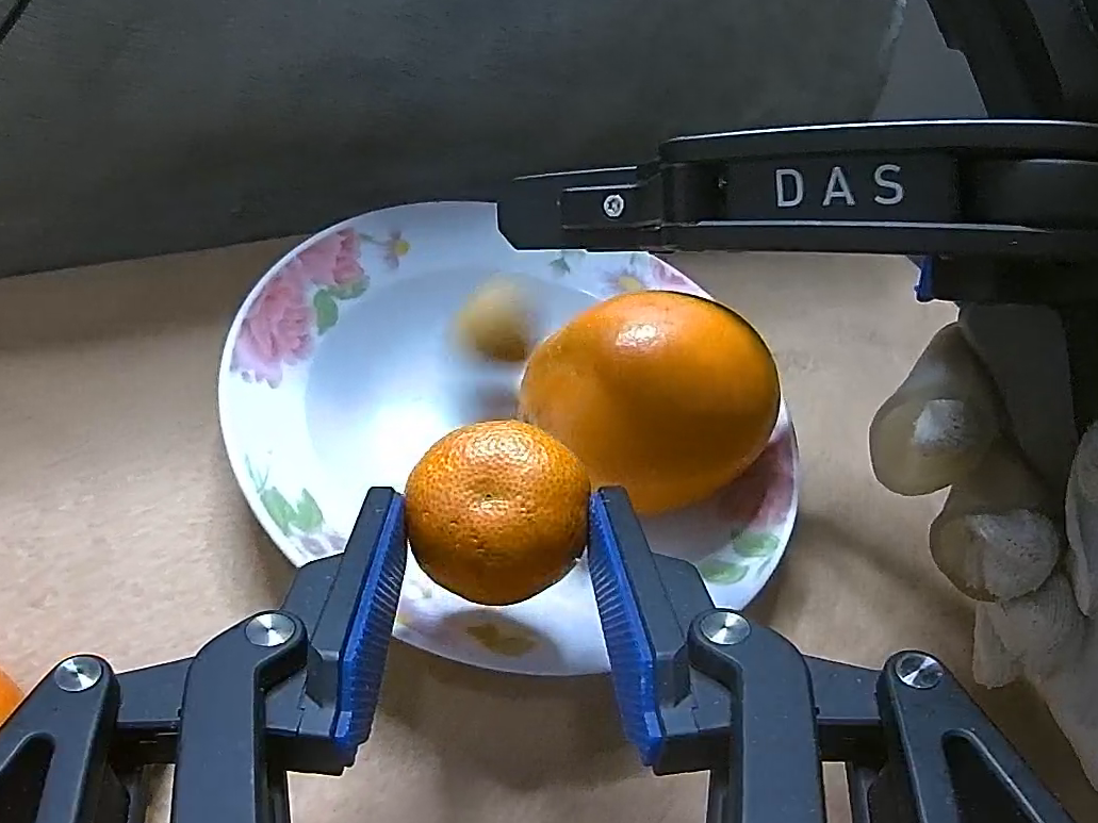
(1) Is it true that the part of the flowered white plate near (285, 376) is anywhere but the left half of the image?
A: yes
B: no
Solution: B
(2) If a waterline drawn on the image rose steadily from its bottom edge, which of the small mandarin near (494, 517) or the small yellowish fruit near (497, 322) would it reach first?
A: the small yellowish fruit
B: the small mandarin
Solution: B
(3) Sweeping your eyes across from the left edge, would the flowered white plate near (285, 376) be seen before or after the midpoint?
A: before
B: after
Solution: A
